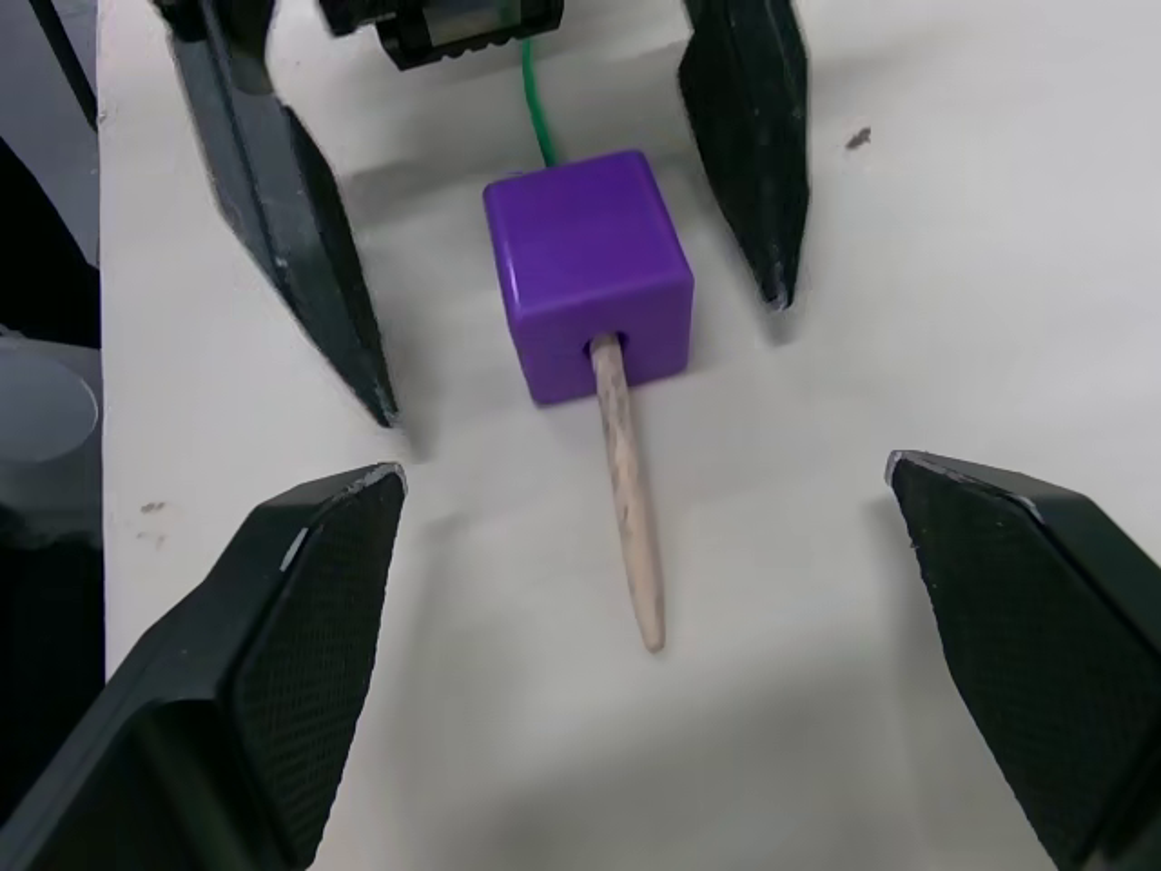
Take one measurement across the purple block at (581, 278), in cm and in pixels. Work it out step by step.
Real span ≈ 2.7 cm
Opposite edges: (504, 297), (682, 254)
Apparent span = √((682 − 504)² + (297 − 254)²) = 183 px
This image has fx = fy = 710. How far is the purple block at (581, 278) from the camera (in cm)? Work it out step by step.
Distance from the camera = focal length × real span / apparent span = 710 × 2.7 / 183 = 10.5 cm
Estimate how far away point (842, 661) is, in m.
0.101
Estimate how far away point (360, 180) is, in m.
0.152
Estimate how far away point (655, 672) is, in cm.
10.3
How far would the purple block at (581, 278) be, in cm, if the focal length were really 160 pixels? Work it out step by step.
Distance from the camera = focal length × real span / apparent span = 160 × 2.7 / 183 = 2.4 cm
